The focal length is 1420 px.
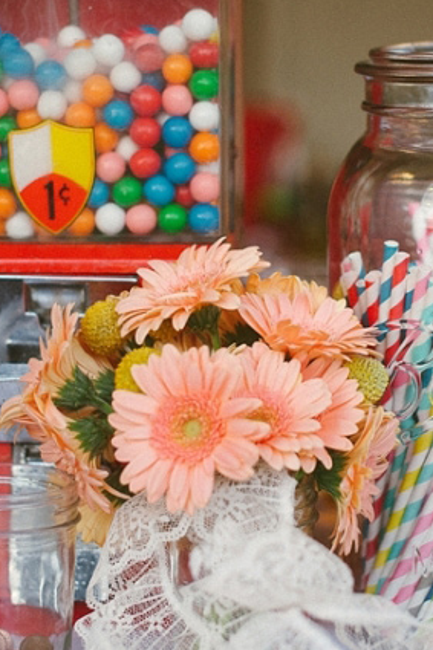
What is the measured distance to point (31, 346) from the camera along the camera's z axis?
97 cm

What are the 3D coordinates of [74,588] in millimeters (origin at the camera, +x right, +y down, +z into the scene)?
(-88, 162, 887)

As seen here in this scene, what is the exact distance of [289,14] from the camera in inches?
166

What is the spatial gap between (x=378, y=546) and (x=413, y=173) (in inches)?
9.6

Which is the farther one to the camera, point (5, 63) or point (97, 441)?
point (5, 63)

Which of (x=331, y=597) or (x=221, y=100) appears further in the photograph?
(x=221, y=100)

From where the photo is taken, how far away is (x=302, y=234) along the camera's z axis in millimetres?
3615

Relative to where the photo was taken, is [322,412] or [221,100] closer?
[322,412]

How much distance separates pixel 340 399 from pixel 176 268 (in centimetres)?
12

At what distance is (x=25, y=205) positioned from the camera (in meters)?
0.99

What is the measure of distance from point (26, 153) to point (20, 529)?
0.93 ft

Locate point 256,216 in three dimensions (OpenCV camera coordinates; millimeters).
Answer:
(104, -284, 3702)

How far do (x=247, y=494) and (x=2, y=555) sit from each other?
0.16 metres

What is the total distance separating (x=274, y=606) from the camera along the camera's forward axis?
74 centimetres

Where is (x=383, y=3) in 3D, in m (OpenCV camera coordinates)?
(0.51, -0.98, 4.30)

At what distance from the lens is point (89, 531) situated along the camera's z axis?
85 cm

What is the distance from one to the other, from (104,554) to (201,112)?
33cm

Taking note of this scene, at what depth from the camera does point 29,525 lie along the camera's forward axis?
835mm

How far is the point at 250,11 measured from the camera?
13.8 ft

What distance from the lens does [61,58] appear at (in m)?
0.99

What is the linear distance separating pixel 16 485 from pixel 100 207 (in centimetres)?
21
